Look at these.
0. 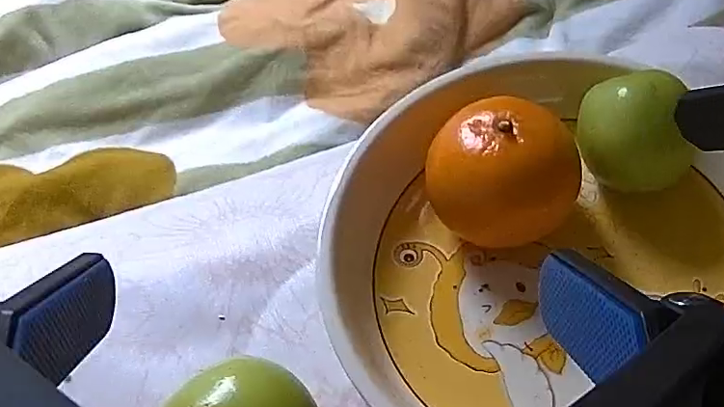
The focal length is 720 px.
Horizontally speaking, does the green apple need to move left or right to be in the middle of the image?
left
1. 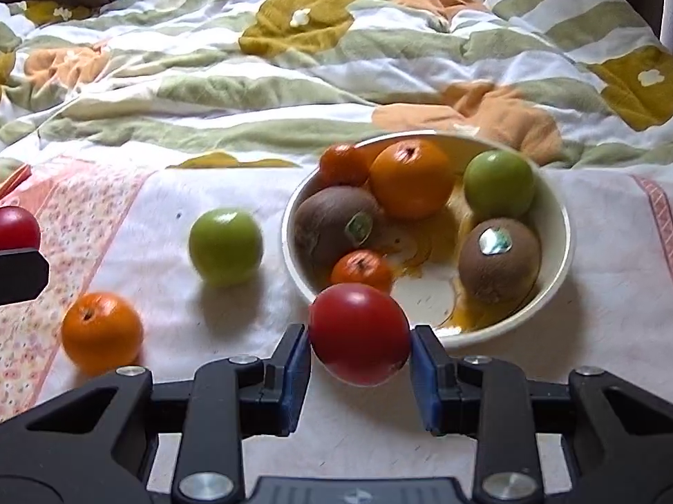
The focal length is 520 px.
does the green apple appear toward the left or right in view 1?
left
